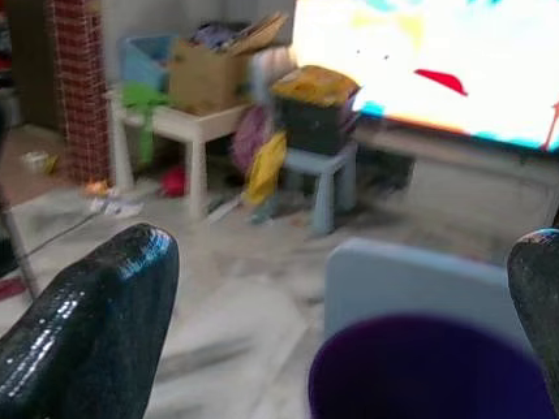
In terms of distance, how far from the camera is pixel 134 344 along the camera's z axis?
79 mm

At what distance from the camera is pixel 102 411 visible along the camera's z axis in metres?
0.070

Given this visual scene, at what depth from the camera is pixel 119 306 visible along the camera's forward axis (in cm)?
7.3

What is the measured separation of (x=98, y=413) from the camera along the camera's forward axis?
0.228 feet

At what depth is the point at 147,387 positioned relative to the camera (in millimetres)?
91

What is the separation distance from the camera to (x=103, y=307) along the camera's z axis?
0.230 ft

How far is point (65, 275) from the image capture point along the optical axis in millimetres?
77

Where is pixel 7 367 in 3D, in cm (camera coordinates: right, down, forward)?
(-3.1, 1.8, 6.1)

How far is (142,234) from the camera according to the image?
9.5 centimetres

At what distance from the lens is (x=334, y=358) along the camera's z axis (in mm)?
565

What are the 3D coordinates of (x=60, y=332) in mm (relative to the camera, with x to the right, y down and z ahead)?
(-26, 15, 65)

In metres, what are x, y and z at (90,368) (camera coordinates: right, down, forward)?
(-0.023, 0.020, 0.067)
